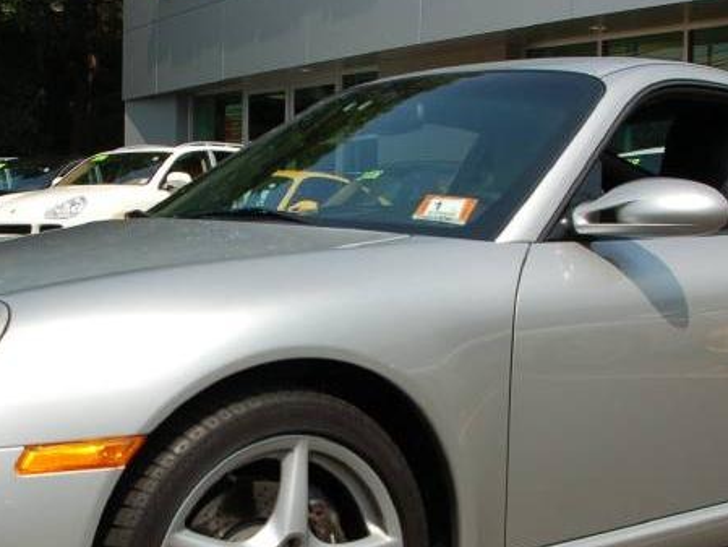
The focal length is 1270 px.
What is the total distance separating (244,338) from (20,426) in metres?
0.45

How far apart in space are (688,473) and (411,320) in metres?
0.94

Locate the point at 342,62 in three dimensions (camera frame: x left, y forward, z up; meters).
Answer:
(0.33, 18.88, 3.10)

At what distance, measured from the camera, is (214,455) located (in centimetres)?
231

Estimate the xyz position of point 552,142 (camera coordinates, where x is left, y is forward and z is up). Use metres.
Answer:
(-0.45, 3.10, 0.31)

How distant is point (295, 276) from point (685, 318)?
3.40ft

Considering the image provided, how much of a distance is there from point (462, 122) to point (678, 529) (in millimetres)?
1139

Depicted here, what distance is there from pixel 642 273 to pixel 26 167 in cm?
1626

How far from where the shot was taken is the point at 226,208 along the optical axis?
3.42 meters

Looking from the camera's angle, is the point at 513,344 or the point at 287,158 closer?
the point at 513,344

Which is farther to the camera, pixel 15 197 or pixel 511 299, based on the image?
pixel 15 197

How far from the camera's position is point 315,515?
256 centimetres

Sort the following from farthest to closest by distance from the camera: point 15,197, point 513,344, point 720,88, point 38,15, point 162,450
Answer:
point 38,15, point 15,197, point 720,88, point 513,344, point 162,450

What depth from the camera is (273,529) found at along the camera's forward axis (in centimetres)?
244

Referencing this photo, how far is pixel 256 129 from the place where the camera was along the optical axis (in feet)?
74.2

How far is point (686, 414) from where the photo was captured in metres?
3.08

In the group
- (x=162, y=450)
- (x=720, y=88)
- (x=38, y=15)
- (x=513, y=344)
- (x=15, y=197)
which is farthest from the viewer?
(x=38, y=15)

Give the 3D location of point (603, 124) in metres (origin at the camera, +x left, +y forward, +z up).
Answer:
(-0.57, 3.14, 0.36)

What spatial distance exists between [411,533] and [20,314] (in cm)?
92

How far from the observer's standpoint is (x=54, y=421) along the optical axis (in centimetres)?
215

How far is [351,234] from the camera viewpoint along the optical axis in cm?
295

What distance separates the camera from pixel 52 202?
12.8 meters

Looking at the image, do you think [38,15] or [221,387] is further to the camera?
[38,15]
